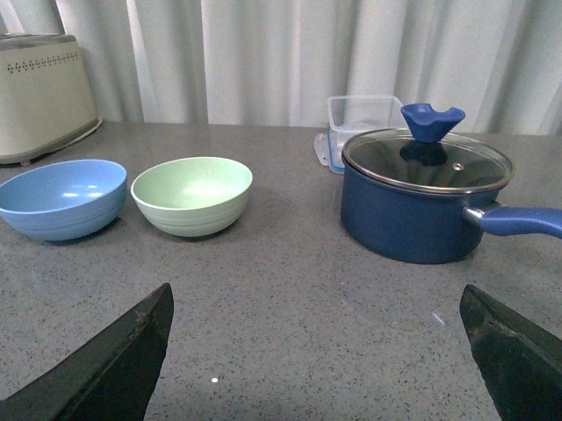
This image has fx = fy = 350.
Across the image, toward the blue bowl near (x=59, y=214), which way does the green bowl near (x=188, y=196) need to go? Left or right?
left
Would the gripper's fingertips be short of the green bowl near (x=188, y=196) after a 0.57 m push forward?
No.
